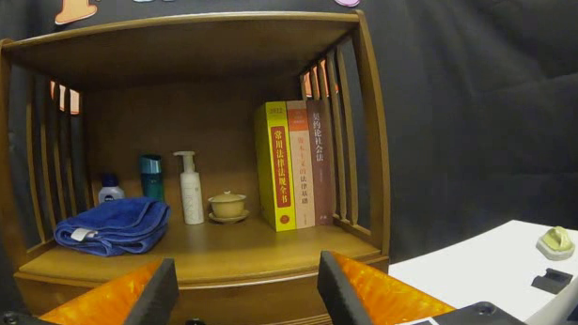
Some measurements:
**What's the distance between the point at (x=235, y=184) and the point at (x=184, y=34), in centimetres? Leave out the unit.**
48.1

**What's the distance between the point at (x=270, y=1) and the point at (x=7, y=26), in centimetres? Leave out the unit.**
130.4

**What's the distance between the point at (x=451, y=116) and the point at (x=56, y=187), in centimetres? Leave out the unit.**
160.3

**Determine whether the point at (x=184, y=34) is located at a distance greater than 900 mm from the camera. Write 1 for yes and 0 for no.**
0

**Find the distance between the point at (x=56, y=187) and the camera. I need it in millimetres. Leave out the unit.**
516

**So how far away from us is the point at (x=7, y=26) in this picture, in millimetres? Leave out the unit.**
852

